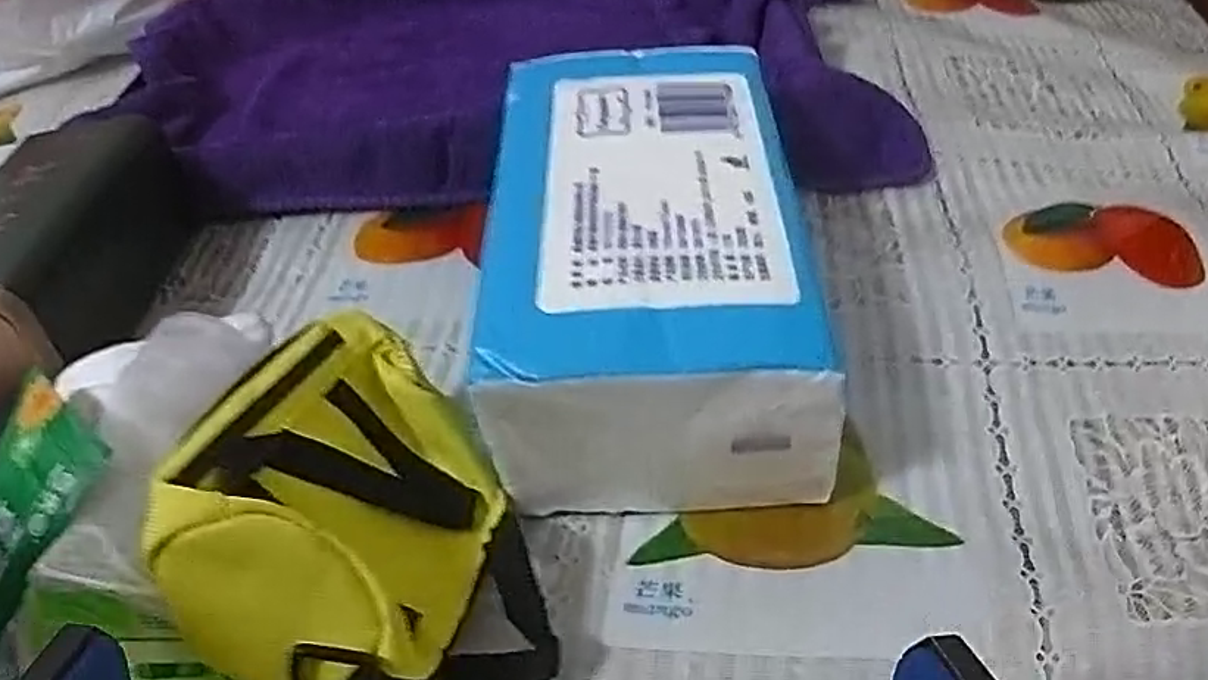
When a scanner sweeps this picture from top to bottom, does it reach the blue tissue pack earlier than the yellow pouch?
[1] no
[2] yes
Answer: [2]
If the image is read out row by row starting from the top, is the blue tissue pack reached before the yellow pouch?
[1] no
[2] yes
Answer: [2]
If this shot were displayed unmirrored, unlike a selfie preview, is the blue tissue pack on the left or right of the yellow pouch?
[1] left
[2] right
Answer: [2]
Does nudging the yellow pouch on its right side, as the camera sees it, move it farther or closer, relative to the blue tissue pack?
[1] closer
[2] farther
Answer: [2]
